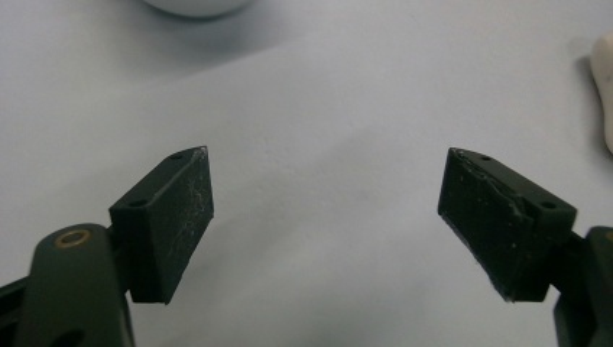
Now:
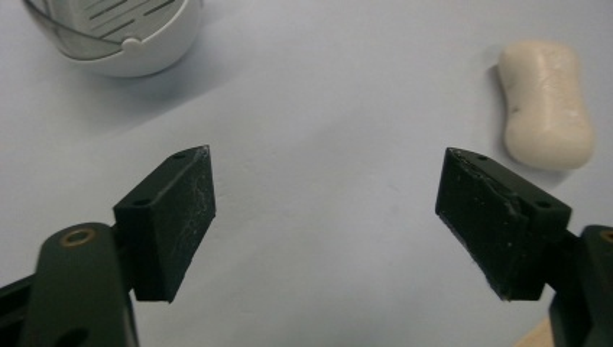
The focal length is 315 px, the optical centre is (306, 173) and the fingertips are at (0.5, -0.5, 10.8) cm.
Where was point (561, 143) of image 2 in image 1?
out of view
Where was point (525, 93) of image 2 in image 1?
out of view
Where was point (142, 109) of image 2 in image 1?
[189, 59]
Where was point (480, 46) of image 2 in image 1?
[566, 36]
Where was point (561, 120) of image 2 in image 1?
out of view
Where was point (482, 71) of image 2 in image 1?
[570, 62]
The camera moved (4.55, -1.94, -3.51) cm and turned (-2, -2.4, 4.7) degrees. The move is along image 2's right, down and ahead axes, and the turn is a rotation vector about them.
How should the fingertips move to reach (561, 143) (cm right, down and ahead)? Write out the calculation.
Match in image 1: out of view, so can't triangulate
Depth ≈ 18.5 cm
Right of the camera ≈ 15.2 cm
Down from the camera ≈ -1.8 cm
Offset = (right, down, depth) − fingertips = (15.2, -1.8, 18.5) − (0.5, -0.5, 10.8) = (14.7, -1.3, 7.7) cm
Between the fingers? no
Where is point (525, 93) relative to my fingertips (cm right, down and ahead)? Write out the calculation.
Match in image 1: out of view, so can't triangulate
Depth ≈ 20.2 cm
Right of the camera ≈ 14.2 cm
Down from the camera ≈ -5.2 cm
Offset = (right, down, depth) − fingertips = (14.2, -5.2, 20.2) − (0.5, -0.5, 10.8) = (13.7, -4.7, 9.4) cm
Between the fingers? no
